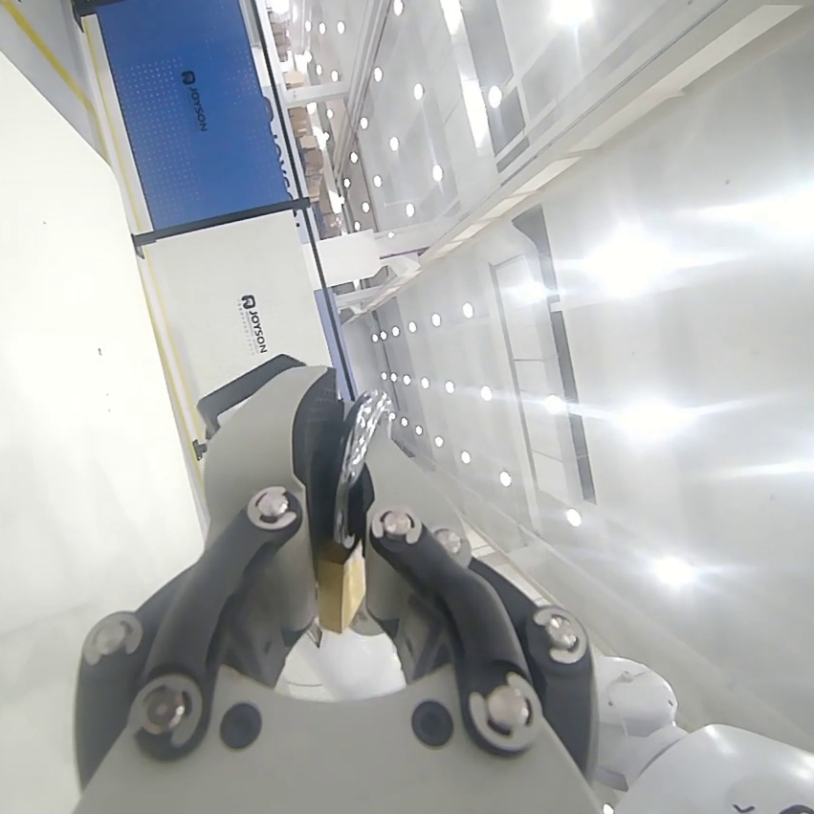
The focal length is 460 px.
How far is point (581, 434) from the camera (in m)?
4.931
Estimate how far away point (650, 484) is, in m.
4.301
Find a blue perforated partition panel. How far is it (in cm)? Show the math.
Location: (188, 117)
Edges: (123, 123), (261, 89)
Size in the image = √((261 - 123)² + (123 - 89)²) = 142 px
True size ≈ 89.7 cm
Distance = focal length · true size / size in the image = 460 · 89.7 / 142 = 290.6 cm
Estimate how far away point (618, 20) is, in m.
3.204
